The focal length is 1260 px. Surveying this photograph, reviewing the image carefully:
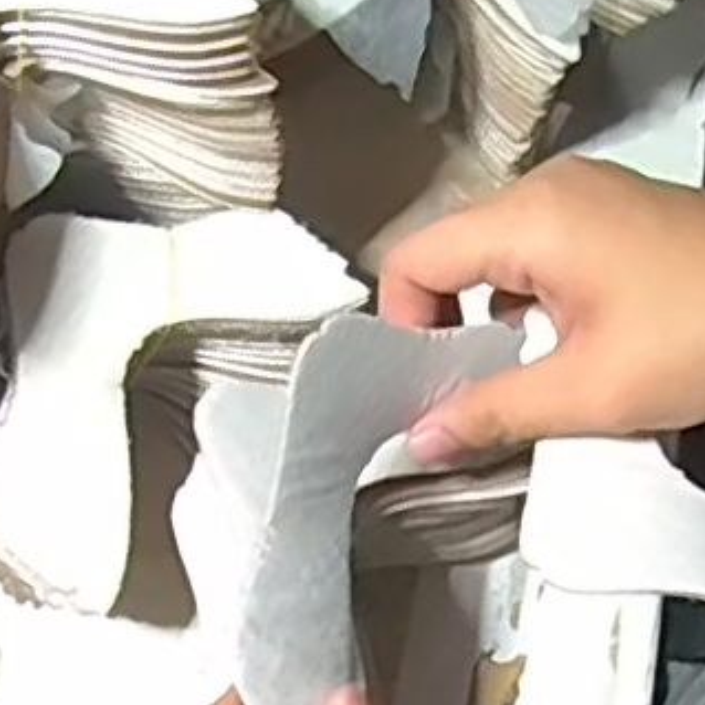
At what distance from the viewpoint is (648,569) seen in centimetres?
34.4

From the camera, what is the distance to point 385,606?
481 mm

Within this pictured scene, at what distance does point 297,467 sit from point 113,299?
121 millimetres

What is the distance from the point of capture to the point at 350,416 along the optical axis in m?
0.35

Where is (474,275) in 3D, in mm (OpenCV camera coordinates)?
(35, -22, 361)

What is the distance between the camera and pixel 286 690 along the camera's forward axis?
13.62 inches

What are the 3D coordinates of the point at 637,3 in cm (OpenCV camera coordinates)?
(10.1, -12.4, 45.3)

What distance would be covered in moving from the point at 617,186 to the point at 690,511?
95mm

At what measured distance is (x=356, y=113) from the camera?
1.790 feet

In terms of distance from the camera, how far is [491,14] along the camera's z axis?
1.574 ft

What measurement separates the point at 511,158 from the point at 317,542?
23.1cm

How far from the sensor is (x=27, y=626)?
19.03 inches

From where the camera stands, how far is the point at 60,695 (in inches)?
18.84

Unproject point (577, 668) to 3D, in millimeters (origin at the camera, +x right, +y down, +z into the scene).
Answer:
(86, 121, 478)

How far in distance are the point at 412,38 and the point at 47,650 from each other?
268mm

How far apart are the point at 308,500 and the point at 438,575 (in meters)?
0.15

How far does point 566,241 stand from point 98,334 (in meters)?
0.17

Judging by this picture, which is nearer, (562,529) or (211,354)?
(562,529)

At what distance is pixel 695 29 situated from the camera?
0.57 meters
